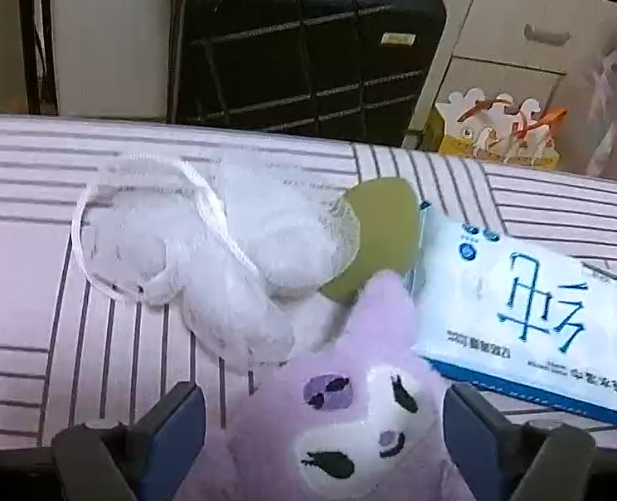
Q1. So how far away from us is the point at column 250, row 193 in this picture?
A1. The point at column 250, row 193 sits about 20.2 cm away.

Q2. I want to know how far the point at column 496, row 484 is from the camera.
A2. It's 10.7 cm away.

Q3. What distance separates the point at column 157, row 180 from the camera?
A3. That's 21.3 cm.

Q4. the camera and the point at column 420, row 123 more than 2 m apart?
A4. No

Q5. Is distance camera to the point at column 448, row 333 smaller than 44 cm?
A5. Yes

